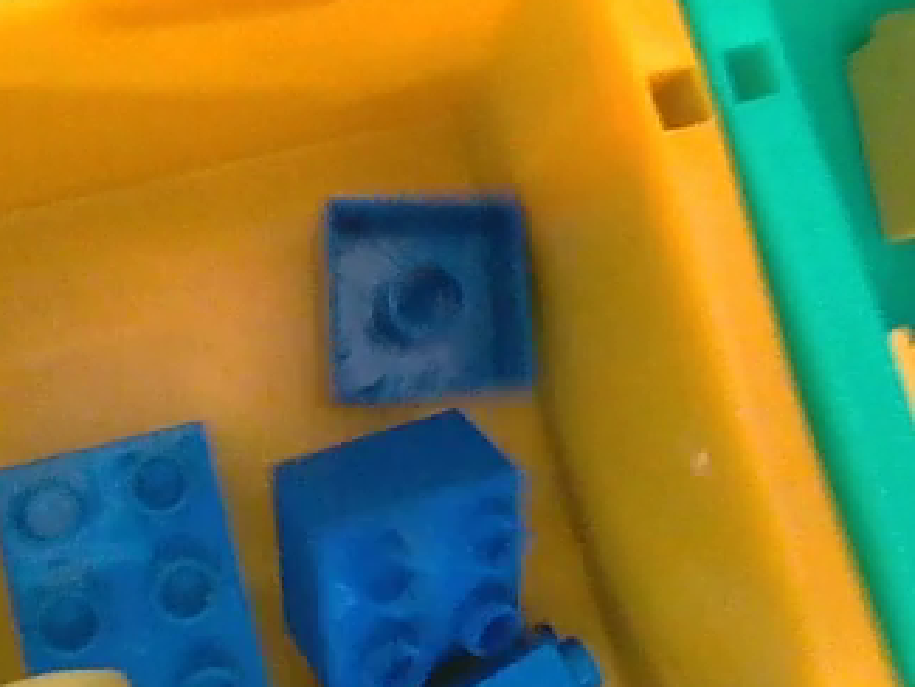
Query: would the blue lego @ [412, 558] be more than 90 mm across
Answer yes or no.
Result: No
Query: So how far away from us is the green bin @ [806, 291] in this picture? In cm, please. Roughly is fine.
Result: 13 cm
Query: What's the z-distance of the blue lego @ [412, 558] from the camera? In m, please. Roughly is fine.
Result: 0.16 m
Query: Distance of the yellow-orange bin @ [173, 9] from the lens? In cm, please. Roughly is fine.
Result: 13 cm
